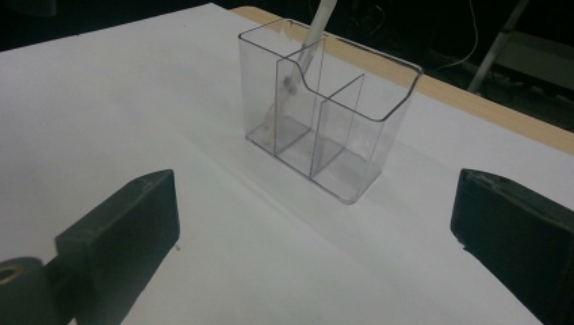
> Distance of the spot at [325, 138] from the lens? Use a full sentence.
Relative to the camera, the spot at [325, 138] sits at a depth of 216 millimetres.
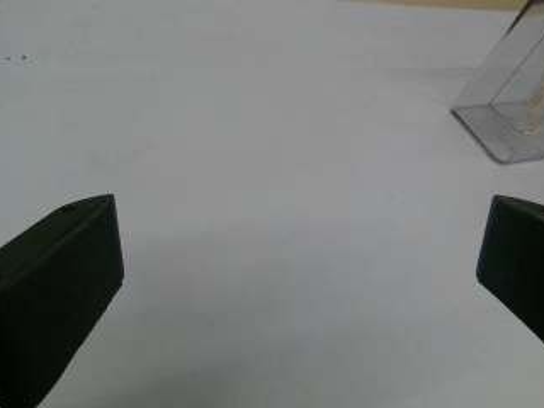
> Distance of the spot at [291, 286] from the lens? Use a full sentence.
Relative to the camera, the spot at [291, 286] sits at a depth of 161 millimetres.
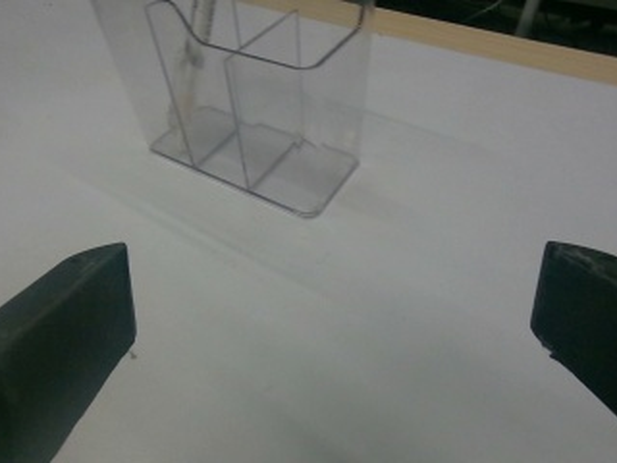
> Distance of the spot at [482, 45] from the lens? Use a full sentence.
Relative to the camera, the spot at [482, 45] sits at a depth of 389 millimetres.
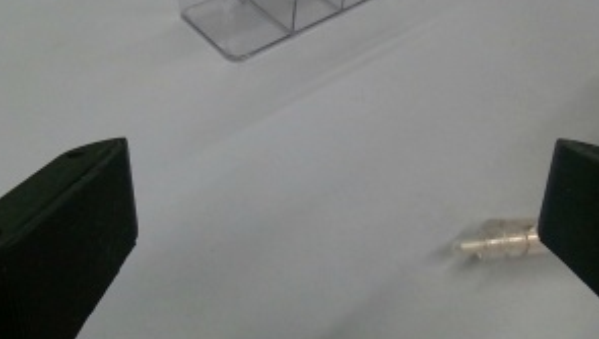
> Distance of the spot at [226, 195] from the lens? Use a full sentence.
Relative to the camera, the spot at [226, 195] sits at a depth of 195 millimetres.
